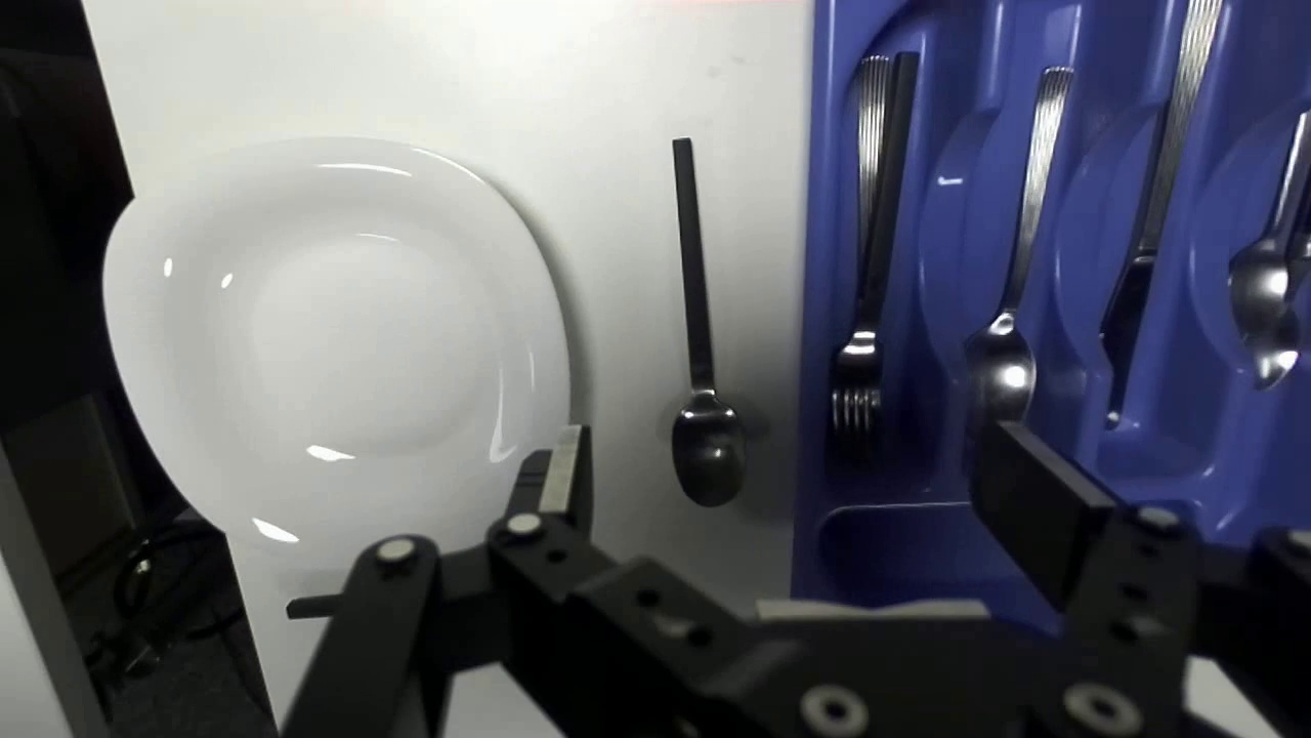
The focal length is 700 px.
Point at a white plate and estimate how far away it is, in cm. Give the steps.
Position in the image: (343, 350)
Endpoints: (123, 379), (561, 319)
Apparent size = sqrt((561 - 123)^2 + (379 - 319)^2) = 442 px
True size: about 21.1 cm
Depth = focal length * true size / apparent size = 700 * 21.1 / 442 = 33.4 cm
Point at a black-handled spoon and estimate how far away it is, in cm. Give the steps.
Position in the image: (696, 309)
Endpoints: (680, 138), (712, 507)
Apparent size = sqrt((712 - 680)^2 + (507 - 138)^2) = 370 px
True size: about 18.9 cm
Depth = focal length * true size / apparent size = 700 * 18.9 / 370 = 35.8 cm
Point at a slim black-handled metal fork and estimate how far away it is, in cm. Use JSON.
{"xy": [881, 238], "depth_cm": 33.4}
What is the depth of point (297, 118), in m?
0.333
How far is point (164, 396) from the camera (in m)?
0.344
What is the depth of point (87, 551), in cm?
67.3
